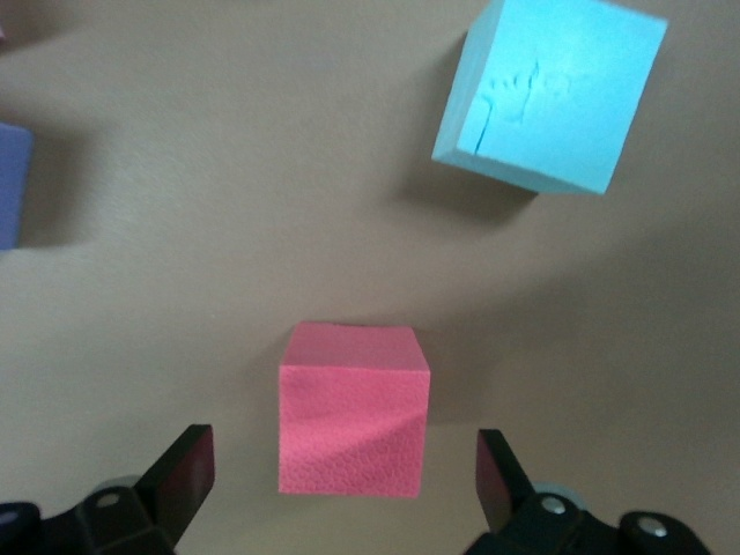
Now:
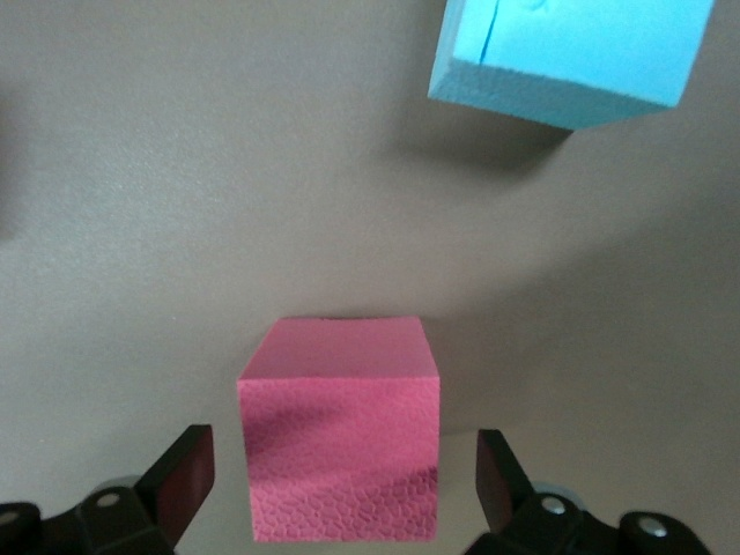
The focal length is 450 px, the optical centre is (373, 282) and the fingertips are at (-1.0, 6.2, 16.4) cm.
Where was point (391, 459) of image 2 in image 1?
[389, 432]
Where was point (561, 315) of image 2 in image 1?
[522, 332]
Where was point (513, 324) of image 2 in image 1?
[485, 337]
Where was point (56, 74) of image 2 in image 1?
[139, 117]
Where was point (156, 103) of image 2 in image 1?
[217, 144]
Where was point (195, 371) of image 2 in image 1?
[226, 360]
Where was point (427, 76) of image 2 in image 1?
[431, 143]
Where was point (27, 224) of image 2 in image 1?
[95, 235]
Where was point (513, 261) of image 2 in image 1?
[488, 289]
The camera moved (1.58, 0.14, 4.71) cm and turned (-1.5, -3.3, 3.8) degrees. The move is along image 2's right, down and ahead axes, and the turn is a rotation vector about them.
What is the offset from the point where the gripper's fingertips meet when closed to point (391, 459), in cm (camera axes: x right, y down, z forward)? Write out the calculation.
In image 1: (389, 432)
Lens distortion: small
With the camera's turn undone = (389, 432) rotated by (1.5, 3.3, -3.8) degrees = (424, 417)
Disparity in y = 417 − 459 = -42 px
Pixels from centre = 417 − 282 = 135 px
Depth = (focal length × move down − pixels from centre × move ahead) / disparity = (450 × 0.14 − 135 × 4.71) / (-42) = (63 − 635.85) / (-42) = -572.85 / (-42) = 13.6 cm
Right of the camera = (x − centre x) × depth / focal length = (391 − 373) × 13.6 / 450 = 0.5 cm
Down from the camera = (y − centre y) × depth / focal length = (459 − 282) × 13.6 / 450 = 5.3 cm
Offset = (right, down, depth) − fingertips = (0.5, 5.3, 13.6) − (-1.0, 6.2, 16.4) = (1.5, -0.9, -2.8) cm
Would closing now pinch that exact spot? maybe
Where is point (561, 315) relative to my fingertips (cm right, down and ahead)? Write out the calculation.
In image 1: (522, 332)
Lens distortion: small
With the camera's turn undone = (522, 332) rotated by (1.5, 3.3, -3.8) degrees = (554, 310)
Disparity in x = 554 − 561 = -7 px, too small to triangulate
Depth ≈ 18.8 cm
Right of the camera = (x − centre x) × depth / focal length = (561 − 373) × 18.8 / 450 = 7.9 cm
Down from the camera = (y − centre y) × depth / focal length = (315 − 282) × 18.8 / 450 = 1.4 cm
Offset = (right, down, depth) − fingertips = (7.9, 1.4, 18.8) − (-1.0, 6.2, 16.4) = (8.9, -4.8, 2.4) cm
Would closing now pinch that exact spot? no
